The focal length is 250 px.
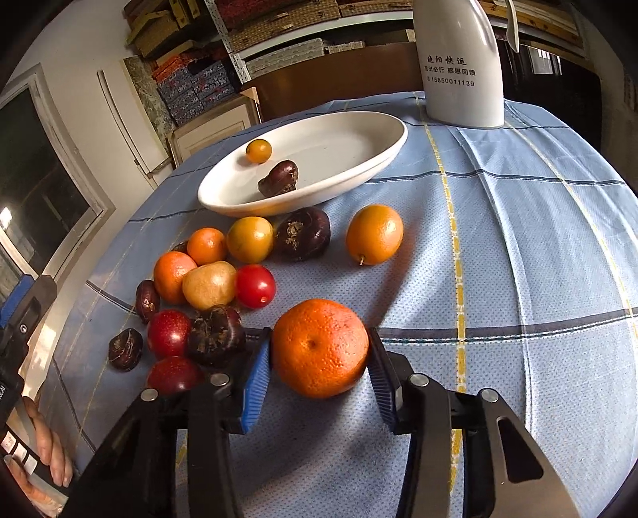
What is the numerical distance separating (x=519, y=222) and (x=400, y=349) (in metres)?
0.142

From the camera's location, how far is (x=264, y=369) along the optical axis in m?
0.096

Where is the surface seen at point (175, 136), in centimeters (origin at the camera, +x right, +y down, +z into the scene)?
(-87.9, -81.7, 112.1)

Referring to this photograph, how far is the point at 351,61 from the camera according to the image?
78.2 cm

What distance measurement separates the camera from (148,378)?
0.368 ft

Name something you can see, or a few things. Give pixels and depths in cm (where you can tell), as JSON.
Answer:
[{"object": "white plate", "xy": [371, 132], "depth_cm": 28.5}, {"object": "white thermos jug", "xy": [458, 59]}]

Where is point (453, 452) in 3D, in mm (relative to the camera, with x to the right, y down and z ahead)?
(61, 83, 77)

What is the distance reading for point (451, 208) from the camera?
6.90 inches

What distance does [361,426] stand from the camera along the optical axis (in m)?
0.100

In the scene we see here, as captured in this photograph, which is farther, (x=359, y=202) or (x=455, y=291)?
(x=359, y=202)

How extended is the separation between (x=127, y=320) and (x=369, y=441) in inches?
10.56

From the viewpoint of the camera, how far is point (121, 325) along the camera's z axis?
0.207 m

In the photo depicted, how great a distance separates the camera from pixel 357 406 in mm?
106

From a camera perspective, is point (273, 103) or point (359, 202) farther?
point (273, 103)

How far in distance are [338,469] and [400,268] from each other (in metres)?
0.124

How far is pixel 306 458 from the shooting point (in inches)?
3.71

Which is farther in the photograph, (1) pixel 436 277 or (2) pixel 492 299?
(1) pixel 436 277

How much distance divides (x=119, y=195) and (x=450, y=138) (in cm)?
147.7
